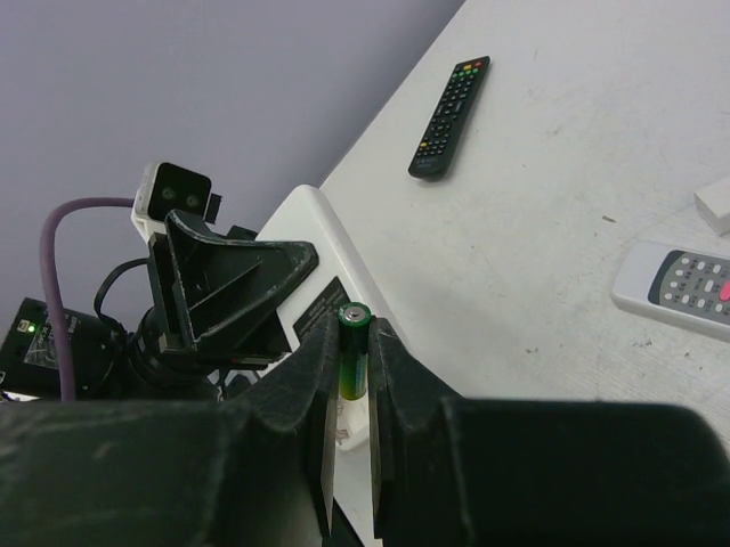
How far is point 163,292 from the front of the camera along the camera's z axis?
0.845ft

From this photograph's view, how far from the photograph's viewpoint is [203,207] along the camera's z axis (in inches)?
12.63

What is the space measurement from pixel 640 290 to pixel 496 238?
5.62 inches

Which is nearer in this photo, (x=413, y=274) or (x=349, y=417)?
(x=349, y=417)

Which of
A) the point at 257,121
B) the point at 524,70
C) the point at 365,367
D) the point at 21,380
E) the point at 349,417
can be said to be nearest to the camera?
the point at 365,367

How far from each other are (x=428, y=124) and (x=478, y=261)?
0.696ft

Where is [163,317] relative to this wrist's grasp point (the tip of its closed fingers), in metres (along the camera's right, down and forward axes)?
(-0.108, 0.007, 0.100)

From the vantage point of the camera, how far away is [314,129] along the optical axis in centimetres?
69.5

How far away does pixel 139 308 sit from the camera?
0.673m

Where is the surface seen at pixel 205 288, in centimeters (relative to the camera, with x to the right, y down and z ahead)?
(-9.0, 1.0, 25.8)

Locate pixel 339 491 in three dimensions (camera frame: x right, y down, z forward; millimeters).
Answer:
(-22, 203, 412)

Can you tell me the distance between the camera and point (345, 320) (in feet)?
0.449

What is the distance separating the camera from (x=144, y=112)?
564 mm

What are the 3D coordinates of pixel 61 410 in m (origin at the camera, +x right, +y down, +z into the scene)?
(-0.023, 0.010, 0.033)

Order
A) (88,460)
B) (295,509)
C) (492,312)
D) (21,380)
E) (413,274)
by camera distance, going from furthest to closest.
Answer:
(413,274), (492,312), (21,380), (295,509), (88,460)

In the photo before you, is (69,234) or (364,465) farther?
(69,234)

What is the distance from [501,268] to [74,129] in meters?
0.517

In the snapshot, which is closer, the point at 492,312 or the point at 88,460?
the point at 88,460

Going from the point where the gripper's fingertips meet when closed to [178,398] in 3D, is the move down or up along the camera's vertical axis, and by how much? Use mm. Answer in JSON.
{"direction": "down", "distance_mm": 68}

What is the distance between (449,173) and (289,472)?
1.646 ft

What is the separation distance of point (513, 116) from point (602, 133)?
10.8 cm

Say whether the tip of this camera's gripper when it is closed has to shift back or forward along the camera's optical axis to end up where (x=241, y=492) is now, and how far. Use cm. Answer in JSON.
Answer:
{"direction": "back", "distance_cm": 11.0}

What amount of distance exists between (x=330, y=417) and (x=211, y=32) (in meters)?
0.601

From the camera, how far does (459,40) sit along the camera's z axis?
63.8cm

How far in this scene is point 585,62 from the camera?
1.562ft

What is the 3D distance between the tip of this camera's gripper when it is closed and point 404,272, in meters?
0.344

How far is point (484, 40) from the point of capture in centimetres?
60.2
